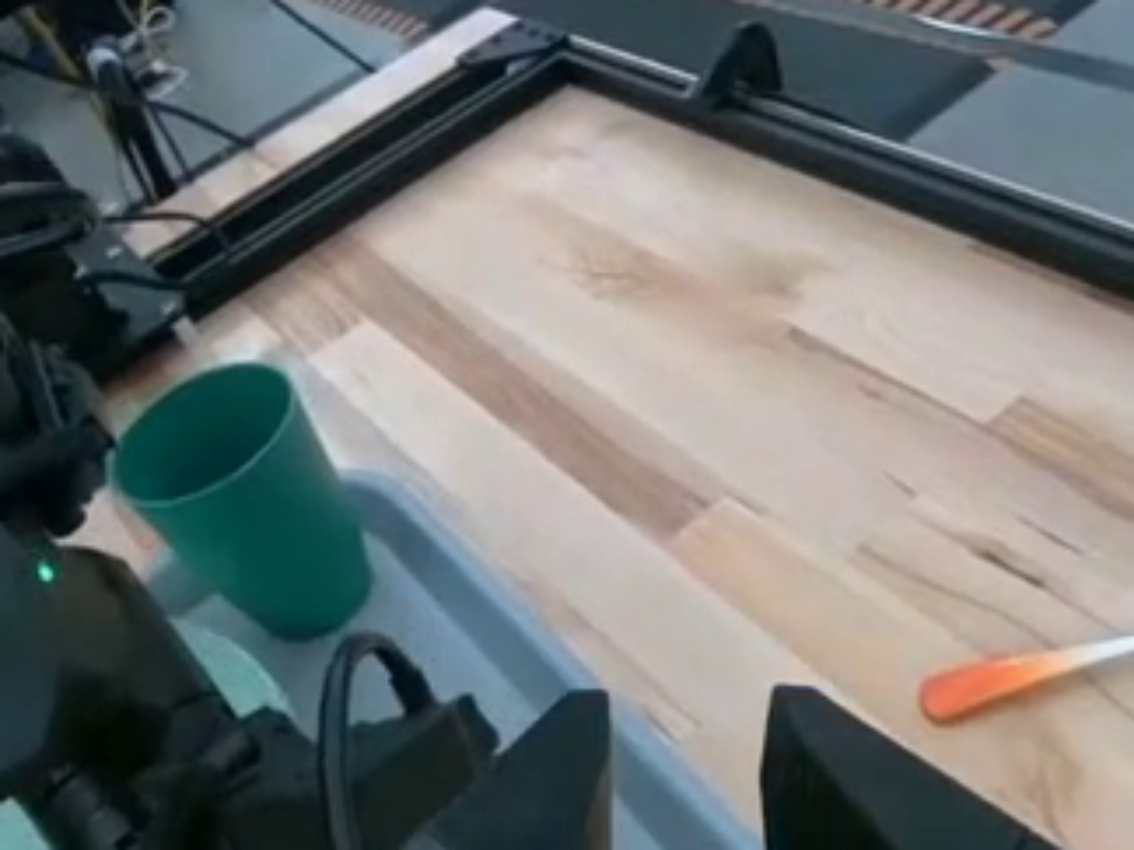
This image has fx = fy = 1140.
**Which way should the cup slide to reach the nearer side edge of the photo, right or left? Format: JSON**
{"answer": "left"}

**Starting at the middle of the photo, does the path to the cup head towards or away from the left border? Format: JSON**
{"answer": "towards"}

